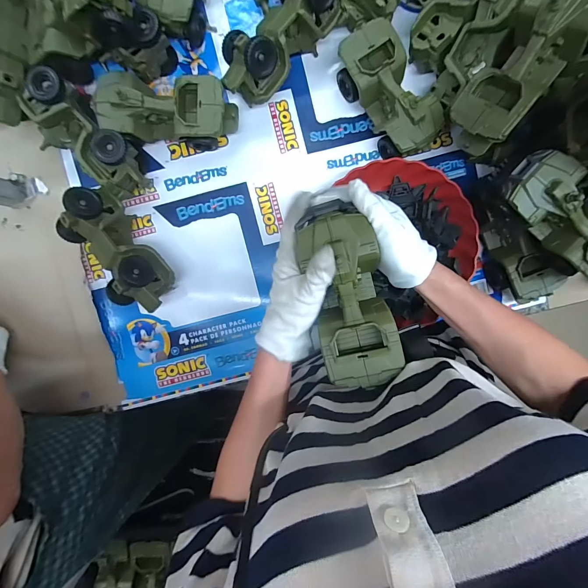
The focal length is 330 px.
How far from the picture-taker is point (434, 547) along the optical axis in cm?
15.7

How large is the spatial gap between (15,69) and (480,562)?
70.2 centimetres

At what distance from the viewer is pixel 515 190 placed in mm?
381

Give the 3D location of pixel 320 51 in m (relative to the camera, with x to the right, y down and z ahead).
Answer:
(0.040, -0.375, 0.504)

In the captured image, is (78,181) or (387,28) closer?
(387,28)

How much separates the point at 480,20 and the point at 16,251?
0.729 meters

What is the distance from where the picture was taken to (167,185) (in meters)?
0.513

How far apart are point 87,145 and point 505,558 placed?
0.567 m

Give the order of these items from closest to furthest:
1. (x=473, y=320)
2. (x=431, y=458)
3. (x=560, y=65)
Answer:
(x=431, y=458)
(x=473, y=320)
(x=560, y=65)

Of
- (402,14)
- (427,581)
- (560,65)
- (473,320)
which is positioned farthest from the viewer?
(402,14)

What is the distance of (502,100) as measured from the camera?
1.290ft

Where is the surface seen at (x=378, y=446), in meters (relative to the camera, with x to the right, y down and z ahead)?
(0.059, 0.107, 0.227)

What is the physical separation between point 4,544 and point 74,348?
276mm

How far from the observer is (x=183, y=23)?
44.4 cm

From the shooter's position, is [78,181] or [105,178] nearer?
[105,178]

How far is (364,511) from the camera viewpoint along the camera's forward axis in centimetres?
17.9

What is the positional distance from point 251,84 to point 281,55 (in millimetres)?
53

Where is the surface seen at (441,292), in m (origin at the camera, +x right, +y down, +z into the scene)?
(0.154, -0.002, 0.340)

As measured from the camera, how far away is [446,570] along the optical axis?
0.149 metres

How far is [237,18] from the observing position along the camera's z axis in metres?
0.492

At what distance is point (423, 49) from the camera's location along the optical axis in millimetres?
445

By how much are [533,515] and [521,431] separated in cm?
4.6

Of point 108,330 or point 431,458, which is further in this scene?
point 108,330
